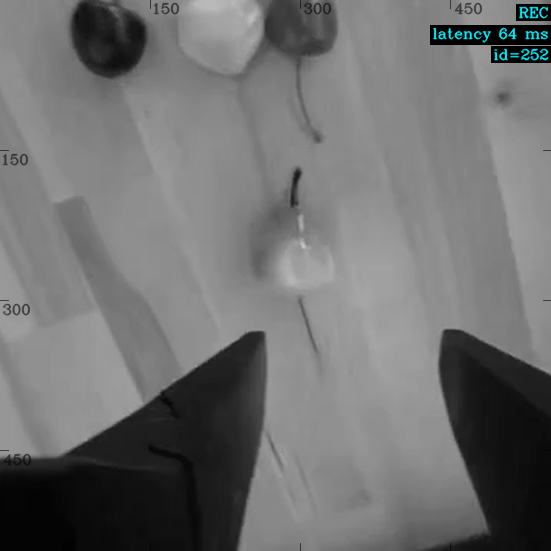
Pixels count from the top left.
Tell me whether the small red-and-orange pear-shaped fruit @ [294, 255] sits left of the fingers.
yes
